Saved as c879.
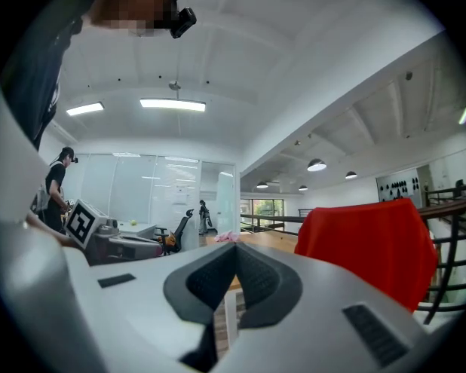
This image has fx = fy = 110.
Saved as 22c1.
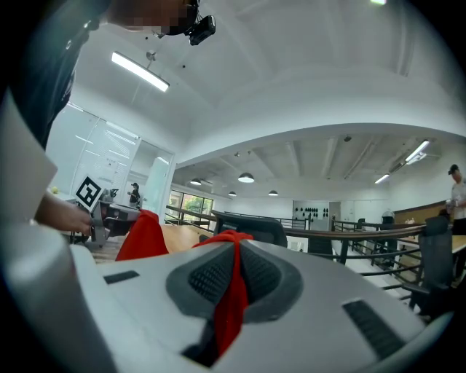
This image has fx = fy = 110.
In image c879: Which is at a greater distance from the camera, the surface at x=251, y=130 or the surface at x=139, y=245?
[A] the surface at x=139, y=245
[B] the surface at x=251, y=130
B

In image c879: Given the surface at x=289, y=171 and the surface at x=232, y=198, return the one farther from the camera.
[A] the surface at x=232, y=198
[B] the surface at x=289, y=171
B

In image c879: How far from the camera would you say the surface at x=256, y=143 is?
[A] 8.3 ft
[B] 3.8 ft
A

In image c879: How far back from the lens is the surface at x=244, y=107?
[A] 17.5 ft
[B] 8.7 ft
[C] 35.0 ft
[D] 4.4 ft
B

